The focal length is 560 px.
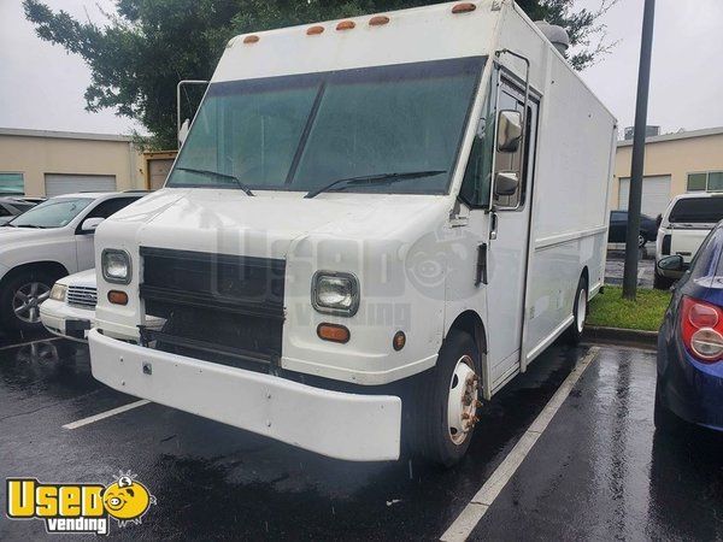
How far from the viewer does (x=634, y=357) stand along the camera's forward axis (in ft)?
22.0

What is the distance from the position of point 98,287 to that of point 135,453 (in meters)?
1.19

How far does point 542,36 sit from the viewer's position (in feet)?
14.9

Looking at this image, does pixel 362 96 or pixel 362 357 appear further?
pixel 362 96

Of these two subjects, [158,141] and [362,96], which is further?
[158,141]

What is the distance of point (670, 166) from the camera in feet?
81.2

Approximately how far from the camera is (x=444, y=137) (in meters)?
3.49

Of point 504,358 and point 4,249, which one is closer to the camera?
point 504,358

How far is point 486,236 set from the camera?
3752 millimetres

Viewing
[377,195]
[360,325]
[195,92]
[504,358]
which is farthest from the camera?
[195,92]

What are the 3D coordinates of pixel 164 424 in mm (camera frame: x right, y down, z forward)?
(-1547, 1207, 4434)

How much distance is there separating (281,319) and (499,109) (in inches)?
79.6

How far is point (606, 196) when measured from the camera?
8344 millimetres

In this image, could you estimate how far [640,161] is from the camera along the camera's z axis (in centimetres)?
908

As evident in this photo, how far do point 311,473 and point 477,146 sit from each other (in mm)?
2348

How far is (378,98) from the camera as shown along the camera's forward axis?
3779mm

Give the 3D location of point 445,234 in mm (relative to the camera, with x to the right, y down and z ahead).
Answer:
(479, -210, 3227)

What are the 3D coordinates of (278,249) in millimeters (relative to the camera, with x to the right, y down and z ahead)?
(-445, -114, 3045)

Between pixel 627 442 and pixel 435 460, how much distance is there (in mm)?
1706

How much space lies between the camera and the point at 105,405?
192 inches

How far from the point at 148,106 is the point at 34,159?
16.7 meters

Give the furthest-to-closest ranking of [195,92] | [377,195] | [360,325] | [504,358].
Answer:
[195,92], [504,358], [377,195], [360,325]

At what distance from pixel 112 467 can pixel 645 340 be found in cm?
636
